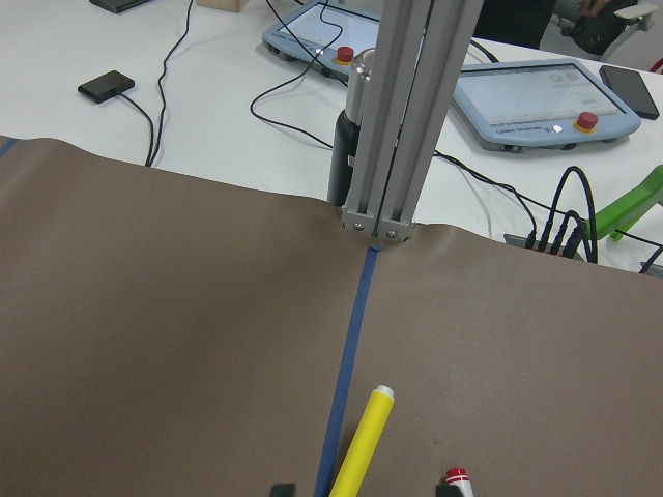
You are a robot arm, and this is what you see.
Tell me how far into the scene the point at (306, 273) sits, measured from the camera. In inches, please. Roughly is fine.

About 17 in.

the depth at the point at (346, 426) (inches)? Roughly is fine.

About 14 in.

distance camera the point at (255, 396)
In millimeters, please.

I'd estimate 354 mm.

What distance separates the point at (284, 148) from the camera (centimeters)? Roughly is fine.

71 cm from the camera.

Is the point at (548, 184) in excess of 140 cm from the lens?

no

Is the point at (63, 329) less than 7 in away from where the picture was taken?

no

